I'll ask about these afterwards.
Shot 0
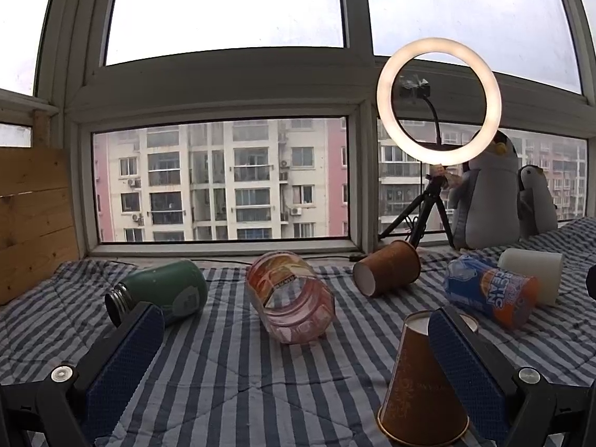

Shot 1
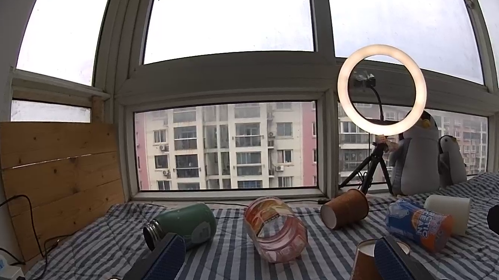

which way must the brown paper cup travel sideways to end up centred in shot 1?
Left
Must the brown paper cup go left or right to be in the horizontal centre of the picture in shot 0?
Left
